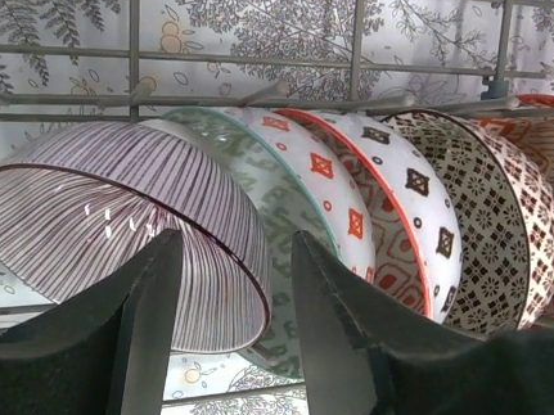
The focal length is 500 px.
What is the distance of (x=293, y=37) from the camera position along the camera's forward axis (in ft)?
0.891

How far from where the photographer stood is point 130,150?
14.3 centimetres

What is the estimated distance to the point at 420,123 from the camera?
0.734 ft

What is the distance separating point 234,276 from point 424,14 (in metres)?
0.200

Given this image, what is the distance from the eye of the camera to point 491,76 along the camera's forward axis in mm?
320

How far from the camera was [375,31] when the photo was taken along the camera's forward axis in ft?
0.942

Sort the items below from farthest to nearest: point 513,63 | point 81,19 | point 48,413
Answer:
point 513,63
point 81,19
point 48,413

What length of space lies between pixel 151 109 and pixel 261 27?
0.074 m

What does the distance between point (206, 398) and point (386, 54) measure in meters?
0.228

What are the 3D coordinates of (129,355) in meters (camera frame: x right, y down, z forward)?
(-0.025, 0.025, 0.084)

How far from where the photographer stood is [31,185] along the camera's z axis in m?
0.184

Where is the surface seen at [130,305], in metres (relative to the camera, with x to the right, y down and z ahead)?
(-0.027, 0.018, 0.091)

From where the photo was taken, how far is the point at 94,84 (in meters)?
0.242

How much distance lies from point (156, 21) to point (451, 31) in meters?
0.178

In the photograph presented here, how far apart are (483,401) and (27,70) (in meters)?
0.248

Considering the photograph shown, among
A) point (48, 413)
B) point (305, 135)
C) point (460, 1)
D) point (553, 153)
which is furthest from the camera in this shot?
point (460, 1)

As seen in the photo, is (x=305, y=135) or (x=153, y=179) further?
(x=305, y=135)

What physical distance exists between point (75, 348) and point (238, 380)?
0.254 meters

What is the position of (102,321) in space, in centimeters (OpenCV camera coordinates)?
(-2.9, 1.9, 8.2)

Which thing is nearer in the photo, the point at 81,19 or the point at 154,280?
the point at 154,280

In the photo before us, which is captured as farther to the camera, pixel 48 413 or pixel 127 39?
pixel 127 39

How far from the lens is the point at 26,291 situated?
0.827 feet

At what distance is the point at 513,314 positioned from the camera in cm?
18.6
